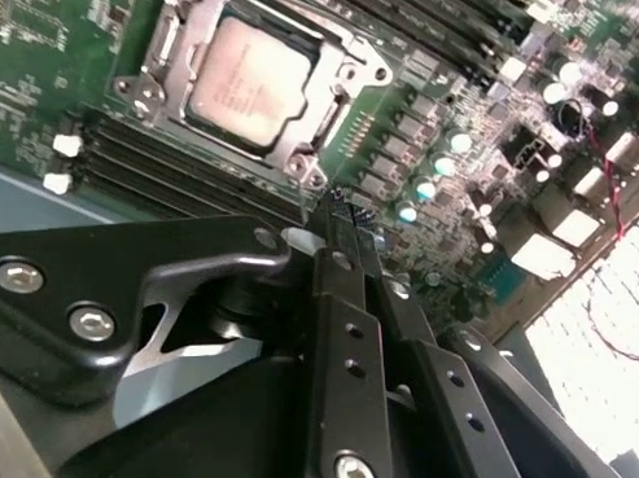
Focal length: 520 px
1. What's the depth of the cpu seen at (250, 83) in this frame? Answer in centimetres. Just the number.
21.0
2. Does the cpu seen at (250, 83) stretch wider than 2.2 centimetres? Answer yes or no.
Yes.
